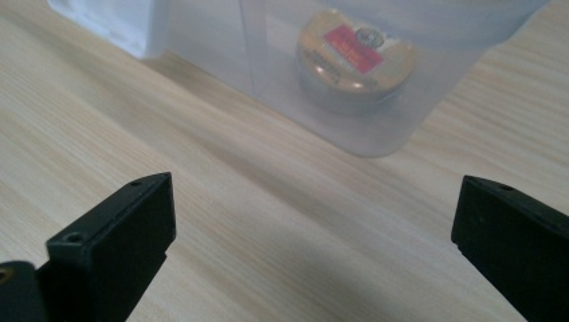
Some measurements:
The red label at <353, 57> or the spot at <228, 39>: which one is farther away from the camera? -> the spot at <228, 39>
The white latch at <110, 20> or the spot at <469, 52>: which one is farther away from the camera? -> the spot at <469, 52>
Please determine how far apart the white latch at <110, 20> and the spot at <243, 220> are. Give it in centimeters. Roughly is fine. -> 12 centimeters
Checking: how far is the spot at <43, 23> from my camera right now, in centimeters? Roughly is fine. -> 21 centimeters
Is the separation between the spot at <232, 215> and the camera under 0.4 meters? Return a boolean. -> true
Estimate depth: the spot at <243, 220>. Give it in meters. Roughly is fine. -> 0.16 meters
